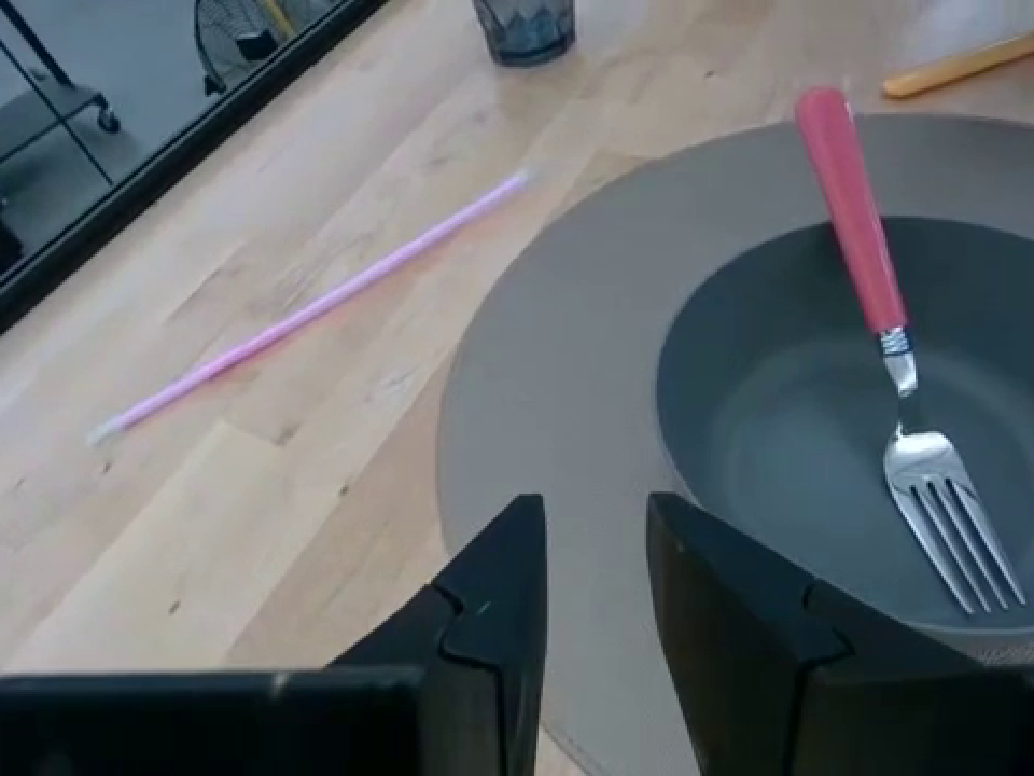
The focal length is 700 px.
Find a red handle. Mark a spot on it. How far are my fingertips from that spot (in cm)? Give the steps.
Where the fingertips would meet: pixel (590, 518), depth ≈ 11.0 cm
Red handle: pixel (823, 108), depth ≈ 25.6 cm
Ahead = object depth - fingertip depth = 25.6 - 11.0 = 14.6 cm
Right of the fingertips ≈ 10.0 cm
Down from the fingertips ≈ -12.5 cm
Total distance = √(ahead² + right² + down²) = √(14.6² + 10.0² + (-12.5)²) = 21.7 cm
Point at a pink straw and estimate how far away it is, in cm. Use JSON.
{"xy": [483, 205], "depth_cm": 41.5}
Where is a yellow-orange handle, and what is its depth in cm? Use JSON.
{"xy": [961, 65], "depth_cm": 39.1}
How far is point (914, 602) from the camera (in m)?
0.229
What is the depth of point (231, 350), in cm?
38.8
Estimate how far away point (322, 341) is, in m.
0.376
